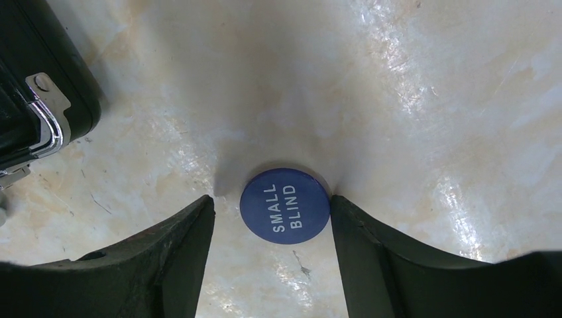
Measured from the camera, the closer of point [310, 267] and point [478, 272] is point [478, 272].
Measured point to point, point [249, 112] and point [24, 34] are 86 mm apart.
Measured from the camera, point [291, 177] is 143 mm away.
A string stretched from point [317, 241] to point [310, 267] would measure 21 mm.
Along the camera's viewing axis, point [249, 112] is 133 mm out.
The nearer to the camera, of point [24, 34] and point [317, 241], is point [24, 34].
The image puts point [253, 232] at a depth of 156 mm.
